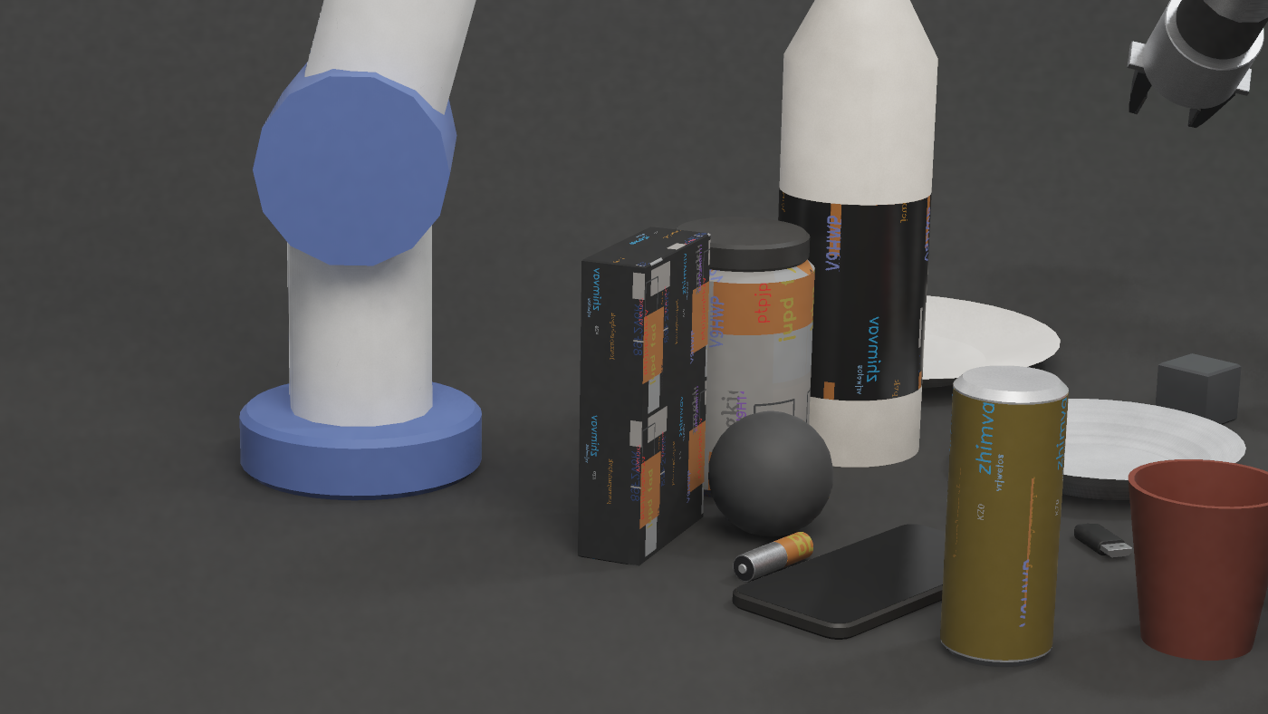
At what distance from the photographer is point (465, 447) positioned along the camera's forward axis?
4.866 feet

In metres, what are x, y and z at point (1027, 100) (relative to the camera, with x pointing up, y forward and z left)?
(0.270, 2.772, -0.413)

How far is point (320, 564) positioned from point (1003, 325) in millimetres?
618

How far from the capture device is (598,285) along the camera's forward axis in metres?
1.330

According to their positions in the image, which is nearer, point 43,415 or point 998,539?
point 998,539

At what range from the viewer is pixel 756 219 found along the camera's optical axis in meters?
1.494

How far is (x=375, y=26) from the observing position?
55.61 inches

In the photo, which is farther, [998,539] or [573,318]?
[573,318]

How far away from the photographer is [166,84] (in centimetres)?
276.7

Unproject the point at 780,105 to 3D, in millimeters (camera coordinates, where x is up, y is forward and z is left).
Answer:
(258, 2712, -150)

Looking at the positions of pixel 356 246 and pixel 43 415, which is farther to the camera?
pixel 43 415

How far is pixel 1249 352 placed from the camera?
5.886 feet

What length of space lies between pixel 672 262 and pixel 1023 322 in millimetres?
508

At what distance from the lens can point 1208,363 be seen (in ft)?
5.336

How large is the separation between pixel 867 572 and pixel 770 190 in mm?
992

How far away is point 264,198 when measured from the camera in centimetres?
141.7

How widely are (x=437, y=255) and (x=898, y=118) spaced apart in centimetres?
63.1
